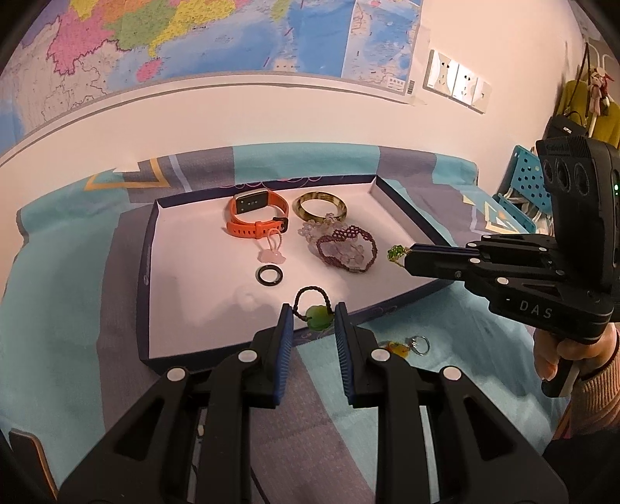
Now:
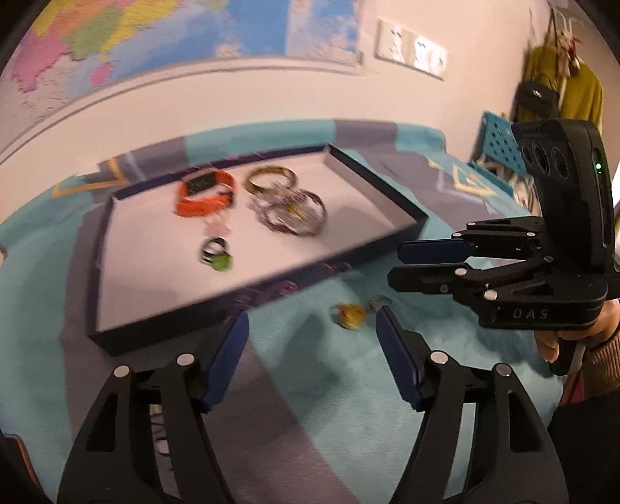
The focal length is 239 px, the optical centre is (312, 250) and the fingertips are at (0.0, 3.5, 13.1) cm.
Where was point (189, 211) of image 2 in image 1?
[242, 233]
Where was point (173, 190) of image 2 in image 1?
[222, 205]
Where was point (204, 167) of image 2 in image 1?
[256, 186]
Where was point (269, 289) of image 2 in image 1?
[326, 328]
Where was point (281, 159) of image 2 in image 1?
[329, 185]
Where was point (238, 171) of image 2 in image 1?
[288, 193]
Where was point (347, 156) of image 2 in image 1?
[394, 191]
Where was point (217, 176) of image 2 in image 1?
[269, 198]
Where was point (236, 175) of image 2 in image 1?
[288, 199]
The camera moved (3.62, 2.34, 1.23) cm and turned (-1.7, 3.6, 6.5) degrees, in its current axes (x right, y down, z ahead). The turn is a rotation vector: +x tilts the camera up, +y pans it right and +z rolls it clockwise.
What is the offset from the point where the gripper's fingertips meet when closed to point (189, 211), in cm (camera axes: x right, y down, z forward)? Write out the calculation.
In image 1: (242, 233)
Lens distortion: too large to triangulate
Depth by eye ≈ 21.5 cm
Right of the camera ≈ -12.3 cm
Down from the camera ≈ -3.8 cm
From the fingertips = (right, down, depth) − fingertips = (-12.3, -3.8, 21.5) − (0.0, 3.5, 13.1) = (-12.3, -7.3, 8.4) cm
Would closing now pinch that exact spot? no
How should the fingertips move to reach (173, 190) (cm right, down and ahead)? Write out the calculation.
In image 1: (222, 205)
Lens distortion: too large to triangulate
Depth by eye ≈ 23.9 cm
Right of the camera ≈ -16.2 cm
Down from the camera ≈ -7.0 cm
From the fingertips = (right, down, depth) − fingertips = (-16.2, -7.0, 23.9) − (0.0, 3.5, 13.1) = (-16.2, -10.5, 10.8) cm
Would closing now pinch that exact spot? no
